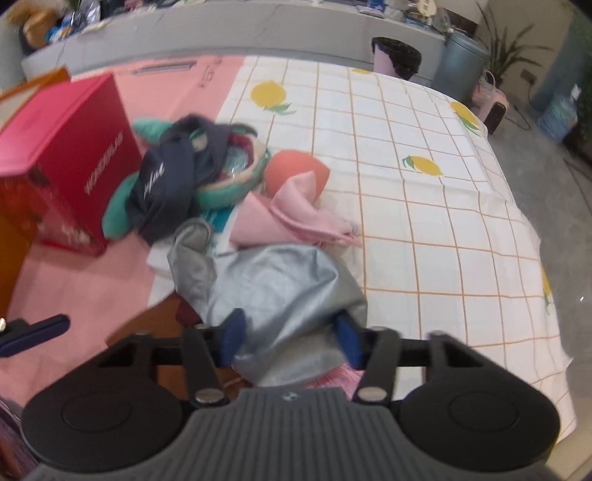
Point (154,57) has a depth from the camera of 116.6 cm.
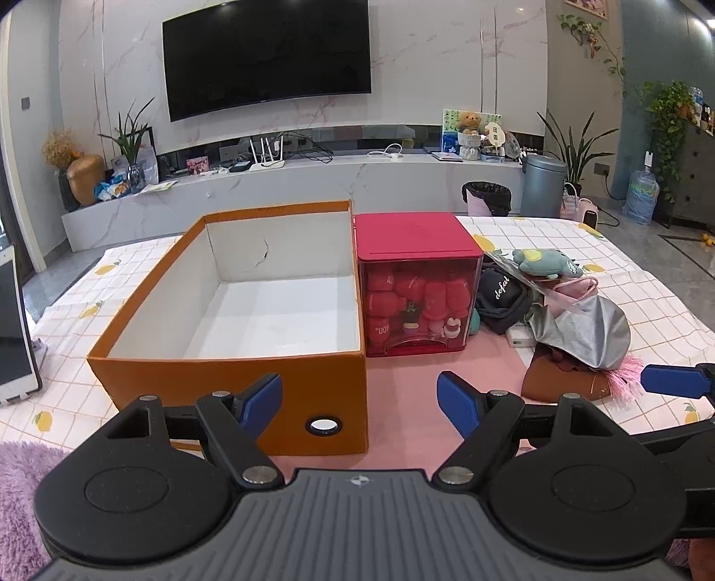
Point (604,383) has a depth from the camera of 29.3 cm.
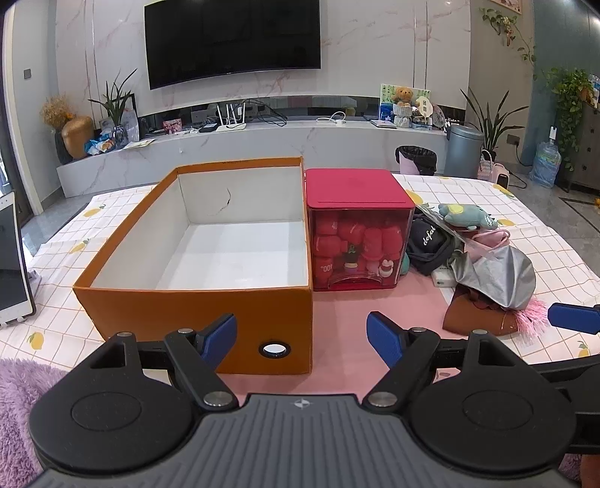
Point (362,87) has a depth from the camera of 162.5 cm.
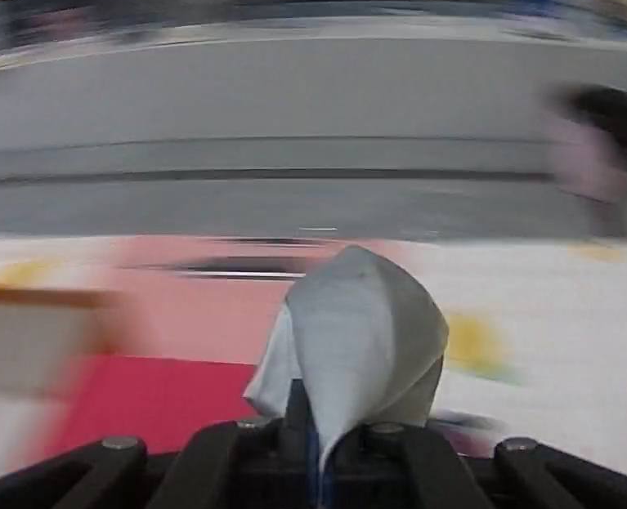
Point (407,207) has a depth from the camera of 138.8 cm.
